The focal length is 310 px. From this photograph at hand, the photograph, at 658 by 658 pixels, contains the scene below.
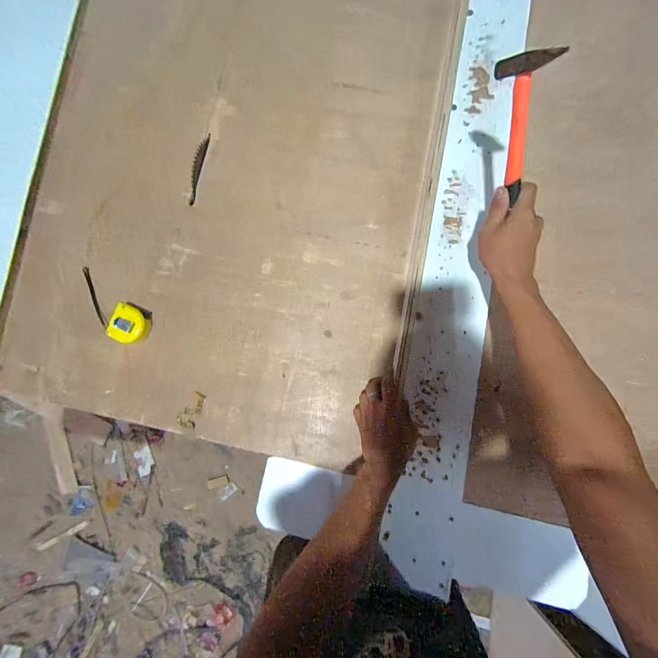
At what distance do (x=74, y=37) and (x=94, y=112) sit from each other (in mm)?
182

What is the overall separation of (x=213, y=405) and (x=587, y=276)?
728 millimetres

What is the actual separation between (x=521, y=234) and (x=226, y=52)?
0.703m

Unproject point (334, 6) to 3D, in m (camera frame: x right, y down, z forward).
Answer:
(0.011, -0.670, 0.647)

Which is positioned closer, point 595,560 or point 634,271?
point 595,560

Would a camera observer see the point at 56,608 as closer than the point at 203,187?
No

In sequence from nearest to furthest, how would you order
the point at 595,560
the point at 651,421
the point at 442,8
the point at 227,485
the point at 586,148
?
the point at 595,560 < the point at 651,421 < the point at 586,148 < the point at 442,8 < the point at 227,485

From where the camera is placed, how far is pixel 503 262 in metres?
0.423

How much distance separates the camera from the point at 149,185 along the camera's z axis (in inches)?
24.81

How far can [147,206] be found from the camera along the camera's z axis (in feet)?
2.037

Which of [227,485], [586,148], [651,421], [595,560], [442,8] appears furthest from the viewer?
[227,485]

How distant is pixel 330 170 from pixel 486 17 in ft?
1.398

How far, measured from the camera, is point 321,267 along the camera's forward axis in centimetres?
59.2

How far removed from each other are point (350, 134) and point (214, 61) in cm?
33.6

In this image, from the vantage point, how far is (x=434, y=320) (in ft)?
1.786

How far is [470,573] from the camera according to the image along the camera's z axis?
1.597ft

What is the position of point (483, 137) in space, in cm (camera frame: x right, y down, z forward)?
(29.0, -36.0, 58.5)

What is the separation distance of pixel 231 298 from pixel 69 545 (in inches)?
62.61

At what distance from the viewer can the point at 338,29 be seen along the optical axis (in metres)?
0.647

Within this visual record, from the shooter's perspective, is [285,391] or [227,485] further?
[227,485]

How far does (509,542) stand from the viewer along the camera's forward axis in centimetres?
48.2

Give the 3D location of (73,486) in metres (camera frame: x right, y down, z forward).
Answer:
(-1.140, 0.704, 1.391)

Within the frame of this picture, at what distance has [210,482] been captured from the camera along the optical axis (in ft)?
4.337
